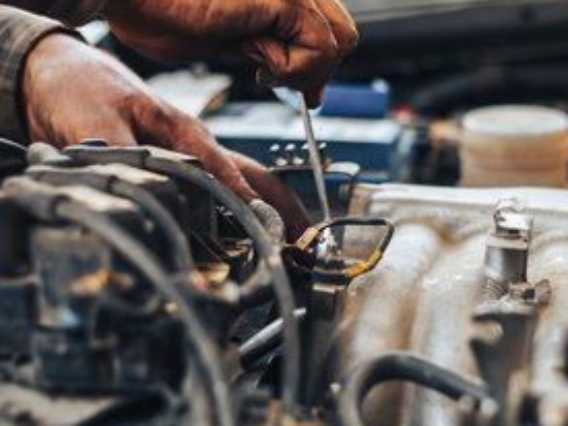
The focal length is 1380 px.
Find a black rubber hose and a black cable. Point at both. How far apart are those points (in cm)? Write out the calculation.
Black rubber hose: pixel (170, 294), depth ≈ 70.0 cm
Black cable: pixel (261, 247), depth ≈ 76.8 cm
Offset in the image plane ≈ 4.8 cm
Depth offset = 76.8 − 70.0 = 6.8 cm
Distance = √(offset in the image plane² + depth offset²) = √(4.8² + 6.8²) = 8.3 cm
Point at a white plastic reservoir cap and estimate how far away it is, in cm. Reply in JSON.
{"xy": [515, 147], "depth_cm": 118.3}
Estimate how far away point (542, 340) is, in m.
0.84
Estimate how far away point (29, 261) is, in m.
0.73
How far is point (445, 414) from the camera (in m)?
0.82
